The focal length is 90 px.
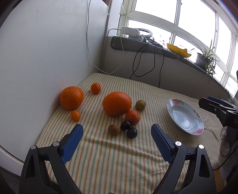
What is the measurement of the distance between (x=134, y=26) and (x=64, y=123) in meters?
1.331

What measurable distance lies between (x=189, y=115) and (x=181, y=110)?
0.042 m

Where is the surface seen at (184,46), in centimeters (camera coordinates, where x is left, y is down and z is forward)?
(-99.2, -77.5, 91.9)

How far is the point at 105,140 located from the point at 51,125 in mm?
140

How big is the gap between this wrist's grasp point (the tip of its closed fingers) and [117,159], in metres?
0.085

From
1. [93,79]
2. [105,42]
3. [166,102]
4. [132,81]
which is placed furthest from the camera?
[105,42]

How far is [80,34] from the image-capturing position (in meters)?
0.231

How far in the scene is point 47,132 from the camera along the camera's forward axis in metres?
0.163

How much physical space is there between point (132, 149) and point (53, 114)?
0.224 metres

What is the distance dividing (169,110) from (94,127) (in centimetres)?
23.7

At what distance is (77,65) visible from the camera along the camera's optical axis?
29.2 centimetres

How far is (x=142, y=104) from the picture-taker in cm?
27.1

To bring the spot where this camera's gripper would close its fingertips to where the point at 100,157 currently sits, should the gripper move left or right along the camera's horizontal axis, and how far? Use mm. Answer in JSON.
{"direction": "left", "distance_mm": 32}

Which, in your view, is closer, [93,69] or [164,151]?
[164,151]

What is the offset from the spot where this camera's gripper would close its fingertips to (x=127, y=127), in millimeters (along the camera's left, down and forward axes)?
(-23, 29, 71)

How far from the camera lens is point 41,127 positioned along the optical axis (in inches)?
6.47

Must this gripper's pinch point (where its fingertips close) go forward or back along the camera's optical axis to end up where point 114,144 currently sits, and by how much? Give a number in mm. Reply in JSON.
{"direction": "forward", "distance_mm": 42}

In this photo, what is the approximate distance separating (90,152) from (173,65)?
0.602m

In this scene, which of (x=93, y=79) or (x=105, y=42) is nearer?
(x=93, y=79)

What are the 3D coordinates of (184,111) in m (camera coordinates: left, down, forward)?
(-0.264, 0.049, 0.289)

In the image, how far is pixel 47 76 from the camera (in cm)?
16.3

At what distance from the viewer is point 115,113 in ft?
0.752

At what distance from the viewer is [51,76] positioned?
6.99 inches

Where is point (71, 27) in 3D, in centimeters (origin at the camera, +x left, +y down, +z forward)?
(12.9, -20.0, 17.4)

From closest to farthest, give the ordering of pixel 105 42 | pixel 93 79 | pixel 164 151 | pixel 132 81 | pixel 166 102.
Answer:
pixel 164 151
pixel 166 102
pixel 93 79
pixel 132 81
pixel 105 42

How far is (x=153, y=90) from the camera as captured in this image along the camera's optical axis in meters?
0.389

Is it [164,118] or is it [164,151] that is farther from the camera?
[164,118]
